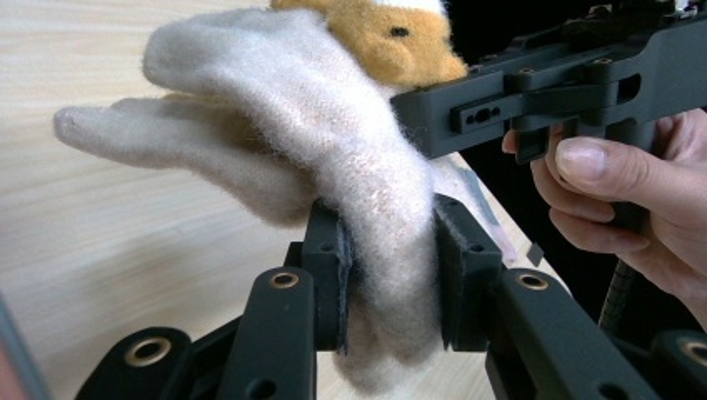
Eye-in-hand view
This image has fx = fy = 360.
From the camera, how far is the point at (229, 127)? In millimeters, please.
98 mm

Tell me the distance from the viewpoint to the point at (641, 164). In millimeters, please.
133 mm

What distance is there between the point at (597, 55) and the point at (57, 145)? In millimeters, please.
314 mm

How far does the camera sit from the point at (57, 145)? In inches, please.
9.7 in

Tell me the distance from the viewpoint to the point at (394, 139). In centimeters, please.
9.1 cm

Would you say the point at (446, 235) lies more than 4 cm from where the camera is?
Yep

